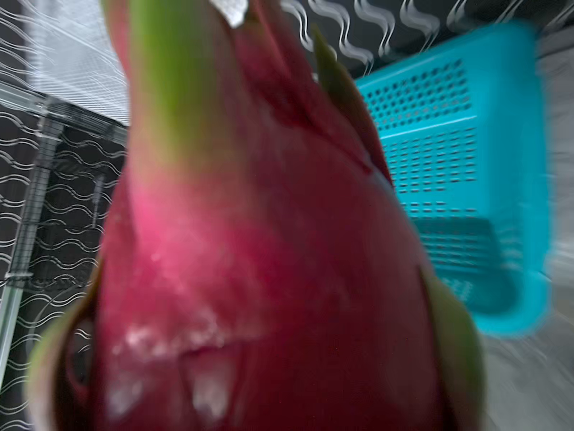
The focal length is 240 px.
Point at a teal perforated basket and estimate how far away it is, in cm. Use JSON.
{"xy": [455, 104], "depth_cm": 31.2}
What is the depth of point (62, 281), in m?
0.60
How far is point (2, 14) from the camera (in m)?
0.36
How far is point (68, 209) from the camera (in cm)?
62.1
